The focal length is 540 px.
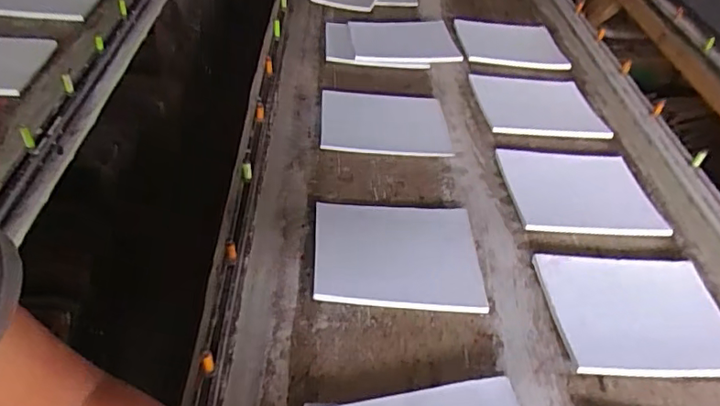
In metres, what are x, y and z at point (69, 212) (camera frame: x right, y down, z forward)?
(-0.805, 0.025, 1.485)

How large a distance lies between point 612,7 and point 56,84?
1.929 m

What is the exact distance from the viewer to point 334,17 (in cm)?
140.8

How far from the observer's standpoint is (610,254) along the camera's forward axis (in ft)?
3.096

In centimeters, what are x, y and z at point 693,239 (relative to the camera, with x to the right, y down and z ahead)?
(58.7, 6.4, 97.7)

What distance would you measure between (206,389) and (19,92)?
0.745 metres

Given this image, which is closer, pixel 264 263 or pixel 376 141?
pixel 264 263

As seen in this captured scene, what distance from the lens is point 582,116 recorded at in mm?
1197

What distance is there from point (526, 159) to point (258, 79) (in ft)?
1.899

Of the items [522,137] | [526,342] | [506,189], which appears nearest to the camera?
[526,342]

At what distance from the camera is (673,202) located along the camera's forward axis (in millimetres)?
1037

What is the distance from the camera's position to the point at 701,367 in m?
0.781

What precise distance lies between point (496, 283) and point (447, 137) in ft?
1.153

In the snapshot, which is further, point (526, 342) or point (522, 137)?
point (522, 137)

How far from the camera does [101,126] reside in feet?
5.074

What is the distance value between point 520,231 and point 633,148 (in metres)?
0.406

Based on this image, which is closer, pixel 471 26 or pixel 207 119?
pixel 471 26

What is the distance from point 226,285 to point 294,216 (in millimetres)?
194

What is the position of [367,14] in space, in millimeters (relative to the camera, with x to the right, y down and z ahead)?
(20, -488, 1409)

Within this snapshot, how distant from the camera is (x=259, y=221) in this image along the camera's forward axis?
0.916 meters

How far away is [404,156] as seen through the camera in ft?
3.445

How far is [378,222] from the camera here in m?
0.917

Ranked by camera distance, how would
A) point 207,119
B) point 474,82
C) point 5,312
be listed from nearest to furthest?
point 5,312
point 474,82
point 207,119
